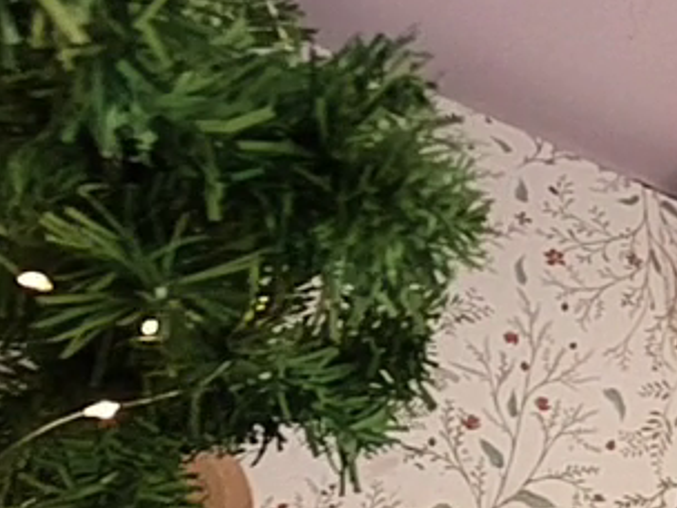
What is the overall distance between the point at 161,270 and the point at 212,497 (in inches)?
10.04

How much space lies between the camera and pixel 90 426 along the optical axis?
18.4 cm

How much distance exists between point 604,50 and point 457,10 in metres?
0.150

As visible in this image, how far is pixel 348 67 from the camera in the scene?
0.162m

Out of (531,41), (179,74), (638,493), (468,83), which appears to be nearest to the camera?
(179,74)

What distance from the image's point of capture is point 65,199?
0.159 meters

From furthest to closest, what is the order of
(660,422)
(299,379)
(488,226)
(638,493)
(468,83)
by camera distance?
(468,83) → (488,226) → (660,422) → (638,493) → (299,379)

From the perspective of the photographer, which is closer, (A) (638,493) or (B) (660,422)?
(A) (638,493)

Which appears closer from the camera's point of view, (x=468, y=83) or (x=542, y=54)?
(x=542, y=54)

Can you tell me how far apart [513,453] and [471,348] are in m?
0.085

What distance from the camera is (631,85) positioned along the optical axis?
690mm

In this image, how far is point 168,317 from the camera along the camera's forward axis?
166mm

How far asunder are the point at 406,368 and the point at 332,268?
0.311 ft

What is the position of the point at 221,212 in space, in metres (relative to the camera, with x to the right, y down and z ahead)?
(-0.025, -0.009, 0.163)

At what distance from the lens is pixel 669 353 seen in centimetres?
55.3

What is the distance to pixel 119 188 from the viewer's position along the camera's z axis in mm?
161

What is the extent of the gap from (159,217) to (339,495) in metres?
0.324

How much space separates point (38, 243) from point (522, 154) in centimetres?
58.3

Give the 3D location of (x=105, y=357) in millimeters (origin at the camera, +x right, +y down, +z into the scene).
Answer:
(-56, 25, 177)

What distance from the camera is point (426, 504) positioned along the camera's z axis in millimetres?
447

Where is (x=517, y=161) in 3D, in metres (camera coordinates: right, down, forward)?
(0.164, -0.085, 0.679)

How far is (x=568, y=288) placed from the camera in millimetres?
584

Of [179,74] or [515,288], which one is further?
[515,288]
